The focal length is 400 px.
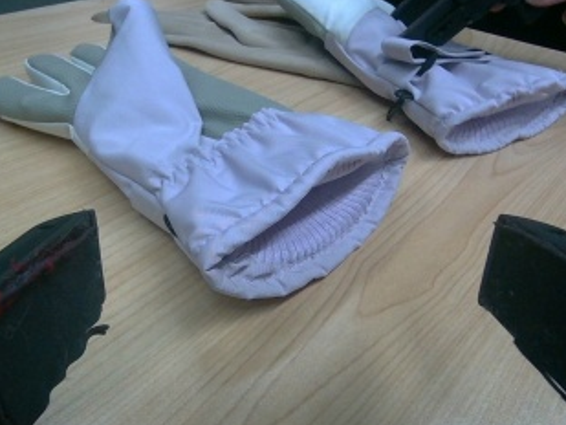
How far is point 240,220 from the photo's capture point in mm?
132

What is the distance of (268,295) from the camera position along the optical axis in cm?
14.4

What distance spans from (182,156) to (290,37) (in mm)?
211

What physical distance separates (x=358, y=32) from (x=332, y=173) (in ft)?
0.557

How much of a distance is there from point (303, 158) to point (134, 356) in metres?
0.094

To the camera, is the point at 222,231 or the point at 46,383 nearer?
the point at 46,383

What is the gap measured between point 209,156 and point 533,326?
12.7 centimetres

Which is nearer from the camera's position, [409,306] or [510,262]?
[510,262]

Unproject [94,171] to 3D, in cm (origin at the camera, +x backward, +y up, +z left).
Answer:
(-20.5, 2.2, 10.1)

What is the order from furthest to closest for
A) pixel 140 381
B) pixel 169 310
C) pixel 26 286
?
1. pixel 169 310
2. pixel 140 381
3. pixel 26 286

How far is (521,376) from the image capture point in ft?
0.447

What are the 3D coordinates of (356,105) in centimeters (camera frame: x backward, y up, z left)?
(-27.8, 7.4, -5.0)

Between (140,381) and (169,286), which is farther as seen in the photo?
(169,286)

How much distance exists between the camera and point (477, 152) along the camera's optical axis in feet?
0.782

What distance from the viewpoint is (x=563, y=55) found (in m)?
0.375

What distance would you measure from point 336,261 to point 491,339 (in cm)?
6.2

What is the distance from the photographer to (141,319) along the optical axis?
141 millimetres

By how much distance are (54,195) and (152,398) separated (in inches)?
4.73

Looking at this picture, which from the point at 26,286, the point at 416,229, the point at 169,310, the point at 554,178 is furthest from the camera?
the point at 554,178

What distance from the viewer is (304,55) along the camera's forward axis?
316 mm

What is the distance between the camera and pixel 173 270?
15.9 centimetres

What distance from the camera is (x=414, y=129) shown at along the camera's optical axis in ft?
0.845

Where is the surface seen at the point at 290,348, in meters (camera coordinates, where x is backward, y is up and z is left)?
(-0.137, -0.047, -0.002)
